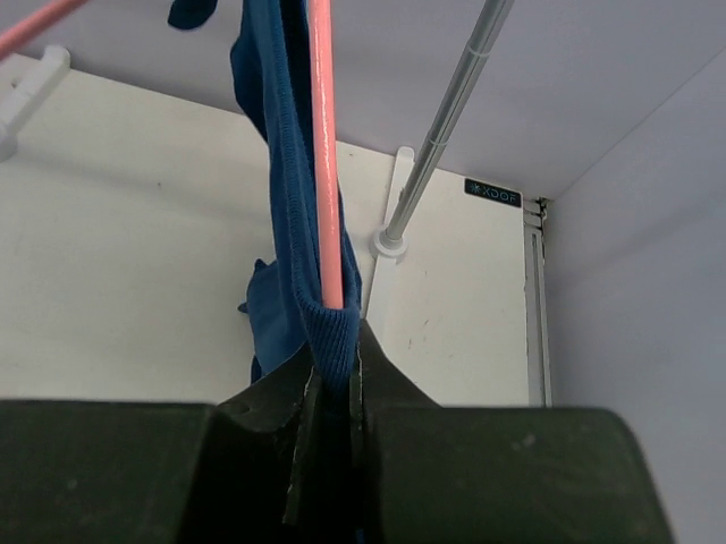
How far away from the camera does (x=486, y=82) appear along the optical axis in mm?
633

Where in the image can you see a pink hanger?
[326, 169]

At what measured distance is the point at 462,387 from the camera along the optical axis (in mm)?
636

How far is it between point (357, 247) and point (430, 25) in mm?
317

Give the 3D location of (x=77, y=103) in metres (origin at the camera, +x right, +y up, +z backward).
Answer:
(-0.436, 0.267, -0.670)

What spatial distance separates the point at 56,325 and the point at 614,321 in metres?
0.73

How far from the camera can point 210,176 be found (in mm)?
675

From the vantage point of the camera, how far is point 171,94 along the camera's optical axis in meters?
0.73

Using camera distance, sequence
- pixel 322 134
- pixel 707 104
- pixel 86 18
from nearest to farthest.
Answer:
pixel 322 134 → pixel 707 104 → pixel 86 18

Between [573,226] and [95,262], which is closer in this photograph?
[95,262]

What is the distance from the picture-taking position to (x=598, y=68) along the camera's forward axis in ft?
1.93

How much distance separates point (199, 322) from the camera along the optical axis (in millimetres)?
585

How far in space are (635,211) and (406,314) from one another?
357mm

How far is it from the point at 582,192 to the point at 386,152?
1.120ft

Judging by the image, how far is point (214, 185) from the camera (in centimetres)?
67.1

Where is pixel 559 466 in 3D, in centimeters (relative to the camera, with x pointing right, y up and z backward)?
(1.5, -1.4, -3.3)

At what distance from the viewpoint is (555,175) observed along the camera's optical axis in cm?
77.3

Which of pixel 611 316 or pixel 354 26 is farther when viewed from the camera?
pixel 611 316
